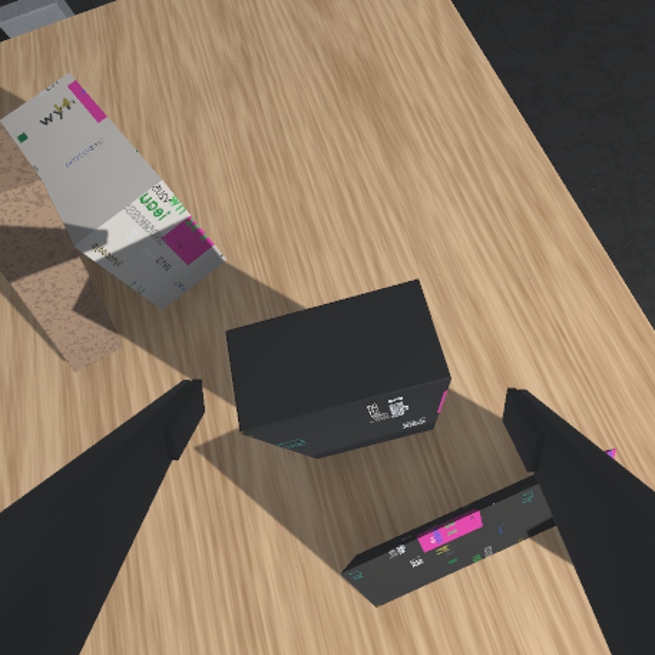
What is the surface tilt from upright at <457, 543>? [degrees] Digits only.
23
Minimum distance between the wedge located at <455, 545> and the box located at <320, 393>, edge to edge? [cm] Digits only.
4.9
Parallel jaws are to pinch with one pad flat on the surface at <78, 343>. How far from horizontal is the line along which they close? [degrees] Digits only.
0
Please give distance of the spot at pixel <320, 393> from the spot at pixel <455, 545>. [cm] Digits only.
13.8
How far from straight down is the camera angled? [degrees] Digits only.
21
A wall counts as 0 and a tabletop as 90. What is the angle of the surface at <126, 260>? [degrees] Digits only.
0
